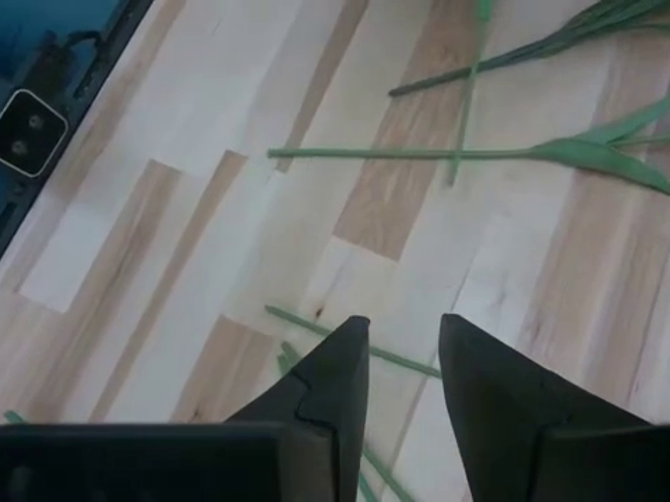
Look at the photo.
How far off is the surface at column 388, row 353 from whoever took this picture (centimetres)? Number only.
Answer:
28
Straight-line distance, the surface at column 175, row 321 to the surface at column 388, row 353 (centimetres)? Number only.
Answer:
13
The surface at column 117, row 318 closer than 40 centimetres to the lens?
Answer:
yes
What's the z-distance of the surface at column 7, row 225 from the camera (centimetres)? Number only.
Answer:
29
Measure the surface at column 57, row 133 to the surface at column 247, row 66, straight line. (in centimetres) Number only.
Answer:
13
